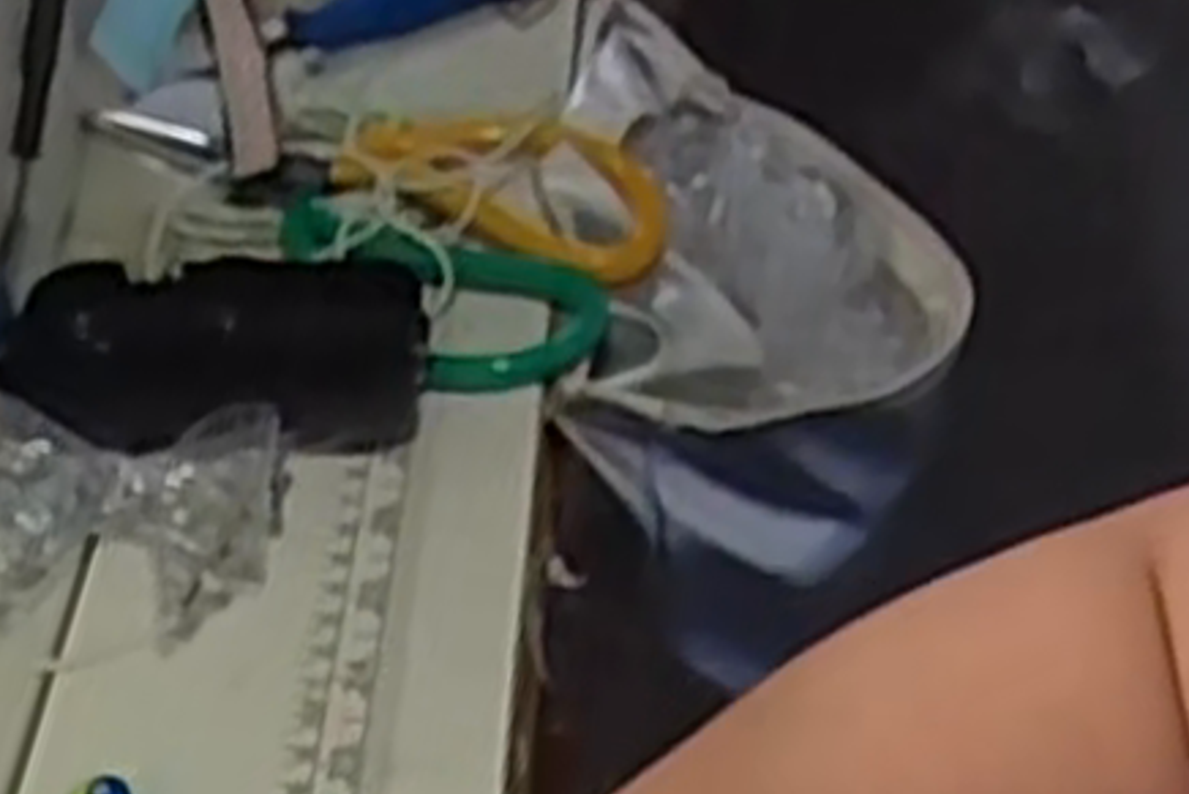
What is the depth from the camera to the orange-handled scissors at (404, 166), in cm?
65.0
